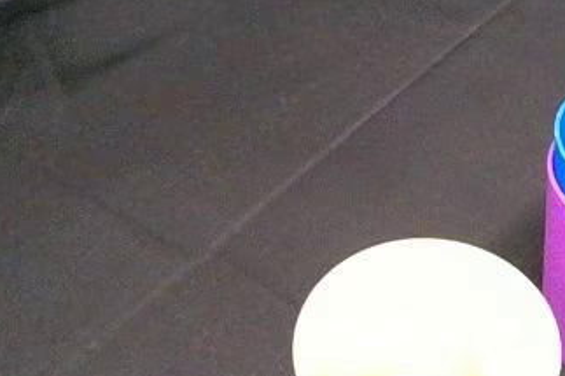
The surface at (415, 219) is 0 millimeters above the work surface.
